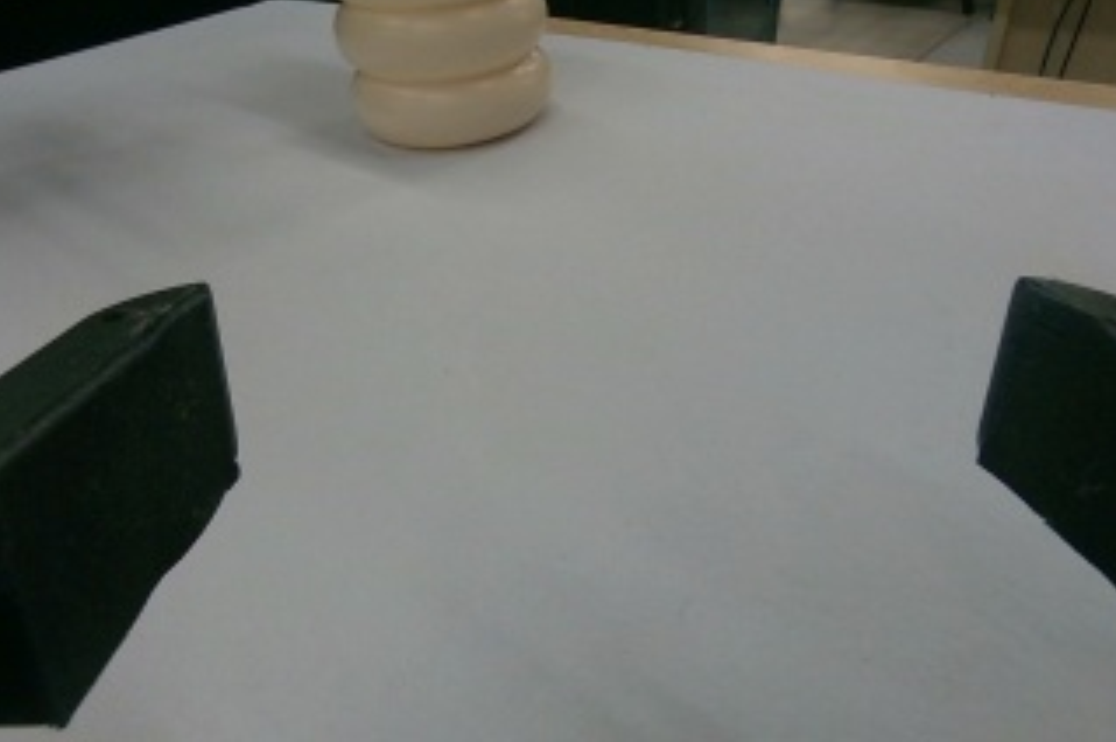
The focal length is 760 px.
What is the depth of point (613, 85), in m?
0.429
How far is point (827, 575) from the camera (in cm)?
16.0
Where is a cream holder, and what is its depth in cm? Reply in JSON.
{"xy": [442, 15], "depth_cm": 33.2}
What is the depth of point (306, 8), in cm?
65.4
